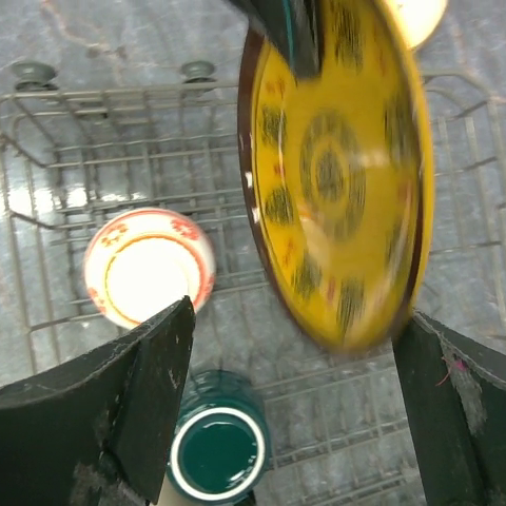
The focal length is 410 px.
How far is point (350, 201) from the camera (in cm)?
16.5
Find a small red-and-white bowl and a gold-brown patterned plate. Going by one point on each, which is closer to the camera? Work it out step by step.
Small red-and-white bowl: pixel (149, 258), depth ~ 32.4 cm
Gold-brown patterned plate: pixel (336, 144), depth ~ 16.7 cm
Compare the depths: 16.7 < 32.4
Answer: gold-brown patterned plate
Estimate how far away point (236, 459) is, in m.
0.312
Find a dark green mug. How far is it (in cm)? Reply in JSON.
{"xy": [219, 453], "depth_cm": 31.0}
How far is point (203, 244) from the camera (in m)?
0.365
